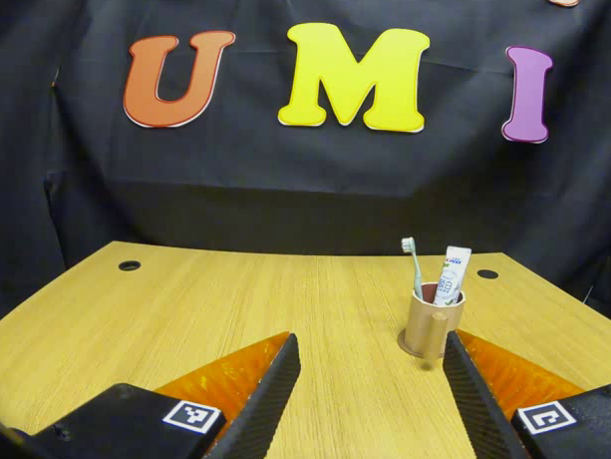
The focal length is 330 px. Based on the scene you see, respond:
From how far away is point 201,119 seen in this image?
67.9cm

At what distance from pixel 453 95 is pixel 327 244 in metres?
0.510

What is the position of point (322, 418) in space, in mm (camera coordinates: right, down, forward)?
(5, 255, 319)

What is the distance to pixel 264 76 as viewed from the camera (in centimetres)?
65.3

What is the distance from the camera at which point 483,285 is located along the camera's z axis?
0.601 meters

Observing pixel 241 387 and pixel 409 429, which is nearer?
pixel 241 387

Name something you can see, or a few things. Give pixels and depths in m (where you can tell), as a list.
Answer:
- white toothpaste tube [454,272]: 0.390 m
- pale toothbrush [409,243]
- wooden desktop [192,310]: 0.540 m
- round coaster [410,345]: 0.436 m

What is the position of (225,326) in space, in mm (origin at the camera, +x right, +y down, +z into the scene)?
(-140, 183, 505)

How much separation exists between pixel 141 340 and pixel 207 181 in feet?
1.411

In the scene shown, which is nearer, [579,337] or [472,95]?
[579,337]

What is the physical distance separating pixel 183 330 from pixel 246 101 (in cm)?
55.0

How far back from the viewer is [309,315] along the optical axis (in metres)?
0.547

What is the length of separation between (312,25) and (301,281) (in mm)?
663

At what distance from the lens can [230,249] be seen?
779mm

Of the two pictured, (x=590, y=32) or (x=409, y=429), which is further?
(x=590, y=32)

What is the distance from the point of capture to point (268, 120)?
2.234 ft

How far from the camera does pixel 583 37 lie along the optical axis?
457mm

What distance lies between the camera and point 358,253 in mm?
770
